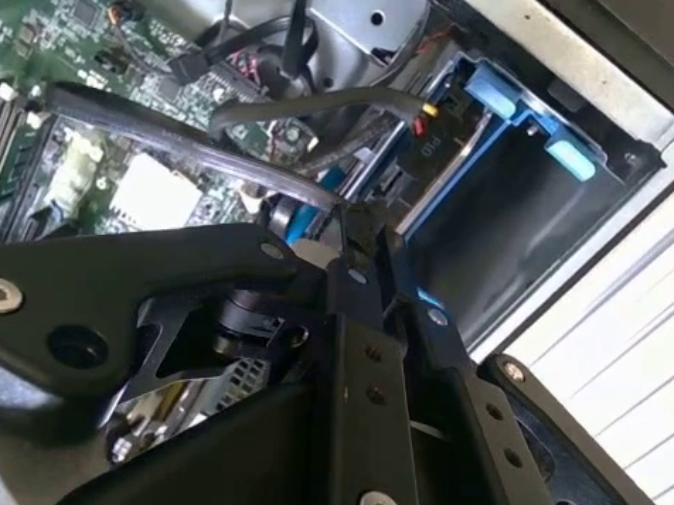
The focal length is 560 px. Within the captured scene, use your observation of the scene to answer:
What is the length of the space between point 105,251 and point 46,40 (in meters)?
0.294

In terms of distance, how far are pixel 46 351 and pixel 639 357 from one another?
0.390 meters

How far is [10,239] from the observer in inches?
14.58

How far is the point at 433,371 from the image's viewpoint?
0.338 feet

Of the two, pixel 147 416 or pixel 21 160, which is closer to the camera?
pixel 21 160

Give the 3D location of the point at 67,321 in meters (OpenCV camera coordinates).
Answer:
(-0.034, 0.009, 0.071)

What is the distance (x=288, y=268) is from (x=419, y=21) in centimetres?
14.9

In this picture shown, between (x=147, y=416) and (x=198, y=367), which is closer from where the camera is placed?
(x=198, y=367)

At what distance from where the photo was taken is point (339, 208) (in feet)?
0.486

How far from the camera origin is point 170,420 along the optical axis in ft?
1.265

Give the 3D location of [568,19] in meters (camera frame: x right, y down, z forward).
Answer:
(0.061, -0.062, 0.148)

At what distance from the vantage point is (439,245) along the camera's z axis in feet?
1.009

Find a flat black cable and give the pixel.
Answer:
(193, 142)

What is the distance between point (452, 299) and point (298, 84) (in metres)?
0.151

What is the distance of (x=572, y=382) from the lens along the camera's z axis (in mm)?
387

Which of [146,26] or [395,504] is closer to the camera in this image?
[395,504]

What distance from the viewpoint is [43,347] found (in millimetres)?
67

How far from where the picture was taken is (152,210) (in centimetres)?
34.9
